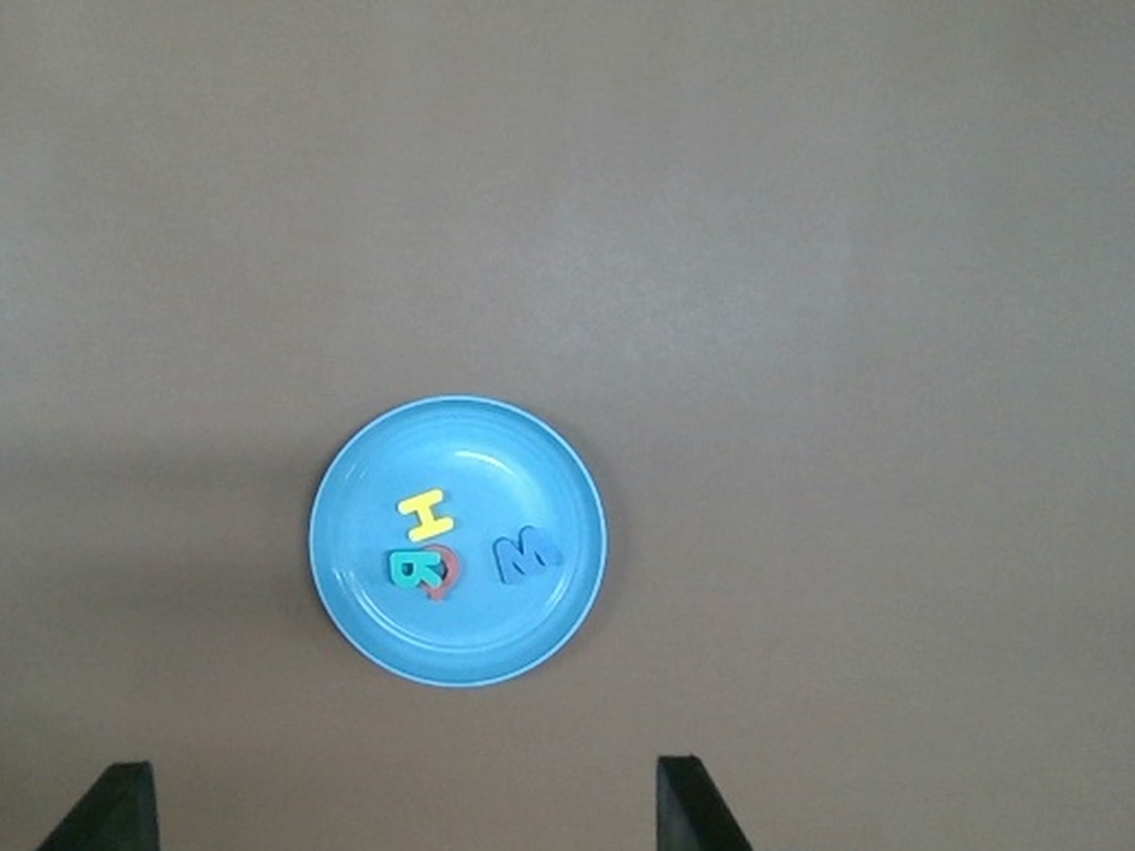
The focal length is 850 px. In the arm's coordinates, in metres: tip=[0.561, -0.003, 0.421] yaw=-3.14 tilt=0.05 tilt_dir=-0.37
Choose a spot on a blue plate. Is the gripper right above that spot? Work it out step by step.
Blue plate: at (456, 533)
Where the gripper would land: (472, 488)
Gap right in the picture ≈ -0.011 m
Gap up in the picture ≈ -0.031 m
Picture right, in the arm's axes = (cos(yaw), sin(yaw)) = (cos(-3.14), sin(-3.14)) = (-1.000, -0.002)
Picture up, in the arm's axes = (-sin(yaw), cos(yaw)) = (0.002, -1.000)
Move = gap right * picture right + gap up * picture up = -0.011 * (-1.000, -0.002) + (-0.031) * (0.002, -1.000) = (0.011, 0.031) m
Goal = tip + move = (0.561, -0.003) + (0.011, 0.031) = (0.572, 0.028) m
Distance to move = sqrt(0.011^2 + 0.031^2) = 0.033 m
Lined up (within 0.02 m)? 0.033 >= 0.02, so no
